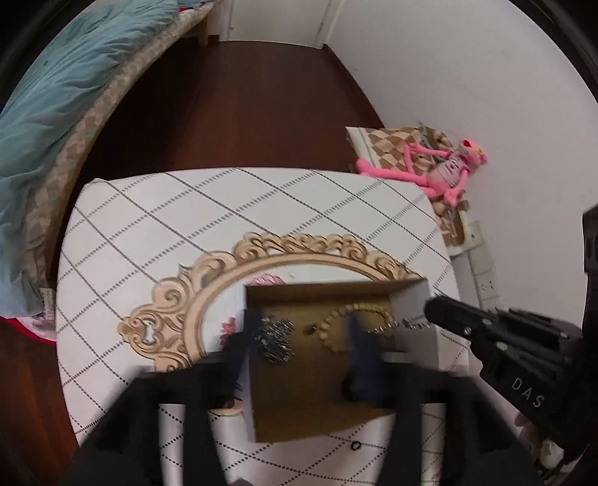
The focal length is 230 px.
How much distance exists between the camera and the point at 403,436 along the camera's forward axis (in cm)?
4.3

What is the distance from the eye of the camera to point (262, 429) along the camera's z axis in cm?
14.3

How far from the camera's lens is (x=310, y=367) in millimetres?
213

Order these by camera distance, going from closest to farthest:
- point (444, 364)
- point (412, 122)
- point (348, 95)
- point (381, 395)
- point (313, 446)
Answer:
1. point (381, 395)
2. point (313, 446)
3. point (444, 364)
4. point (412, 122)
5. point (348, 95)

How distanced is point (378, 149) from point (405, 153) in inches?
4.20

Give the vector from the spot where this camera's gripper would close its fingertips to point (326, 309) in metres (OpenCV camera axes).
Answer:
(0.027, 0.024, 0.107)

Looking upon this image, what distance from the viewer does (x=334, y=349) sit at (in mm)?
225

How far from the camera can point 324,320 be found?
0.234 m

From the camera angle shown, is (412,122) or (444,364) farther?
(412,122)

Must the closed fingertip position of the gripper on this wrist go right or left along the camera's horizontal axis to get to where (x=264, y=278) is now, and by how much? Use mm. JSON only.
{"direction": "left", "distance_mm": 37}

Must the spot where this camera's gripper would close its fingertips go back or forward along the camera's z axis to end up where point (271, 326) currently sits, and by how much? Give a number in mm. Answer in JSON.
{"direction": "forward", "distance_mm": 86}

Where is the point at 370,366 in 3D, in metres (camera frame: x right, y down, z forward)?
(0.026, 0.043, 0.077)

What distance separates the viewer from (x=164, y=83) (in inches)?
35.46

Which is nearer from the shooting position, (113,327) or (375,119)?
(113,327)

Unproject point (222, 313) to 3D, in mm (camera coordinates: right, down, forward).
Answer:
(-77, 59, 214)

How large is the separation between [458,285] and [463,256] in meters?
0.109

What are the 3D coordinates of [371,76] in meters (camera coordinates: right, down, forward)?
(0.422, -1.060, 1.021)

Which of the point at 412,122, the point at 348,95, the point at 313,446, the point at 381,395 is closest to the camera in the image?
the point at 381,395

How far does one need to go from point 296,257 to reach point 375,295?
99 millimetres

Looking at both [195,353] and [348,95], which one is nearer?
[195,353]

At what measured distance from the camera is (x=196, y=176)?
0.844ft

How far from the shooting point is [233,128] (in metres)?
0.878

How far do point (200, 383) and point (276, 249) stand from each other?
190 mm

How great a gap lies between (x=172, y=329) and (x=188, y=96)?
4.086 ft

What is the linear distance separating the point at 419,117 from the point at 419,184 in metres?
0.390

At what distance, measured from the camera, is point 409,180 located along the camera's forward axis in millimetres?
666

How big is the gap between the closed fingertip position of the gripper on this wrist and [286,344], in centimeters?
10.1
